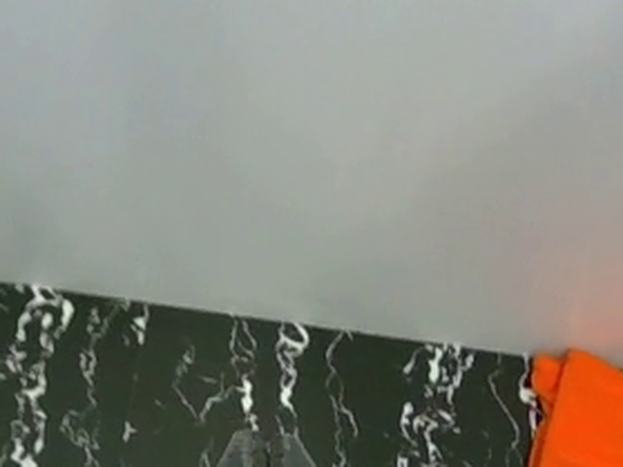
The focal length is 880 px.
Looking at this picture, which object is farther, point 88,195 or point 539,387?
point 539,387

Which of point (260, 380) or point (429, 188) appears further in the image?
point (260, 380)

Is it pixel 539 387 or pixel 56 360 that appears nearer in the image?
pixel 56 360

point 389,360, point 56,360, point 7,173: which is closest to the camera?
point 7,173

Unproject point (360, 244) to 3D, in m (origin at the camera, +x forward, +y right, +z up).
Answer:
(0.708, 0.039, -0.010)

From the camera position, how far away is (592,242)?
699mm

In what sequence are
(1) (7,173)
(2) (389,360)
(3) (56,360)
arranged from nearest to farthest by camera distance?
(1) (7,173), (3) (56,360), (2) (389,360)

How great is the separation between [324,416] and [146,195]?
0.232 metres

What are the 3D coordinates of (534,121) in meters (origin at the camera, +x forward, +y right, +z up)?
(0.615, 0.151, 0.074)

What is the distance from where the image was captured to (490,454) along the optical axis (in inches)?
28.60

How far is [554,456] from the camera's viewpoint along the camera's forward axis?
2.311 ft

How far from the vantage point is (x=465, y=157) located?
2.099ft

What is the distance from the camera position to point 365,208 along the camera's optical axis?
67.8 cm

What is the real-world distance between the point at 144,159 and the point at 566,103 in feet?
0.973

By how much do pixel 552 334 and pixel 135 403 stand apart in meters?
0.373

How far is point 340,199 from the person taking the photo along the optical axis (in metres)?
0.672

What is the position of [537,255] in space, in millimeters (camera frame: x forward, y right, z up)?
(712, 180, -19)

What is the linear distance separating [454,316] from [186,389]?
0.797 ft

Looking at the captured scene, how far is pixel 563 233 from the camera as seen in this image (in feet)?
2.277

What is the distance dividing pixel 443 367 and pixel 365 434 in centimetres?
10.9

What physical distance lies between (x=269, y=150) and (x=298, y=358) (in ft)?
0.669

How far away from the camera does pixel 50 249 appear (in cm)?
72.0

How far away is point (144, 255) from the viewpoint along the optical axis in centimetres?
72.2
